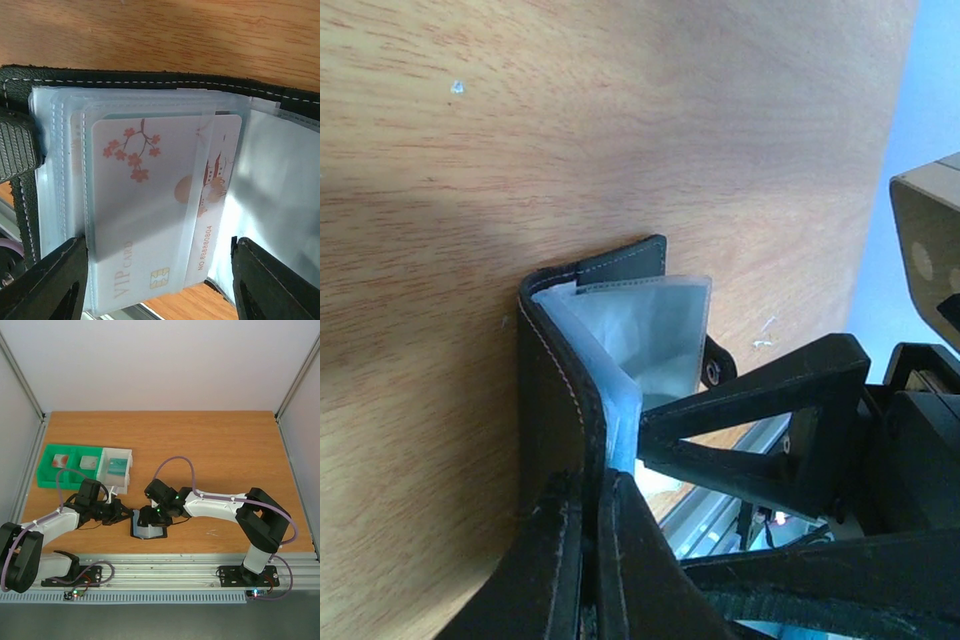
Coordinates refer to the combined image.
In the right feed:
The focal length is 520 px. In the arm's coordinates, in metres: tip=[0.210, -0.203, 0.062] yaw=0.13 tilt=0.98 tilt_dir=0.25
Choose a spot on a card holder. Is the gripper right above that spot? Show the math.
Card holder: at (558, 367)
Going straight down, the gripper lands at: (400, 411)
Error right in the picture ≈ 0.014 m
Error up in the picture ≈ 0.016 m
Picture right, in the arm's axes = (cos(yaw), sin(yaw)) = (cos(0.13), sin(0.13)) = (0.992, 0.130)
Picture up, in the arm's axes = (-sin(yaw), cos(yaw)) = (-0.130, 0.992)
Move = error right × picture right + error up × picture up = 0.014 × (0.992, 0.130) + 0.016 × (-0.130, 0.992) = (0.012, 0.018) m
Goal = tip + move = (0.210, -0.203) + (0.012, 0.018) = (0.222, -0.185) m
Distance to move = √(0.012² + 0.018²) = 0.022 m
Lined up (within 0.02 m)? 0.022 ≥ 0.02, so no
